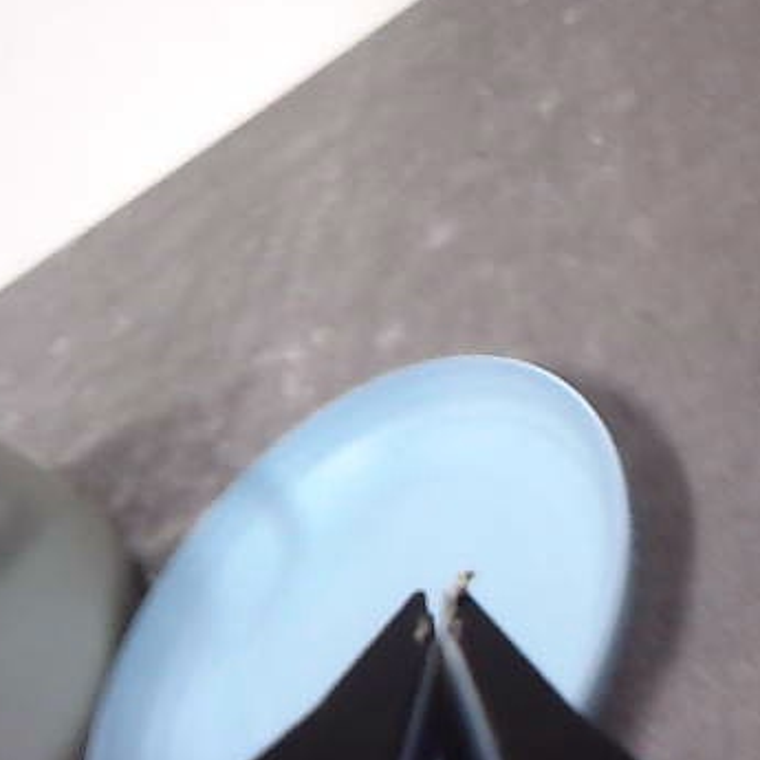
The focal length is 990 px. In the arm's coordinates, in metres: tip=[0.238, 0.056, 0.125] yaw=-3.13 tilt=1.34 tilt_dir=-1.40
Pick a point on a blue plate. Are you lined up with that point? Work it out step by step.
Blue plate: at (360, 565)
Going straight down, the gripper lands: below the image
Gap right in the image ≈ -0.104 m
Gap up in the image ≈ 0.156 m
Image right, in the arm's axes = (cos(yaw), sin(yaw)) = (cos(-3.13), sin(-3.13)) = (-1.000, -0.012)
Image up, in the arm's axes = (-sin(yaw), cos(yaw)) = (0.012, -1.000)
Move = gap right × image right + gap up × image up = -0.104 × (-1.000, -0.012) + 0.156 × (0.012, -1.000) = (0.106, -0.155) m
Target = tip + move = (0.238, 0.056) + (0.106, -0.155) = (0.344, -0.099) m
Distance to move = √(0.106² + (-0.155)²) = 0.188 m
Lined up (within 0.02 m)? 0.188 ≥ 0.02, so no
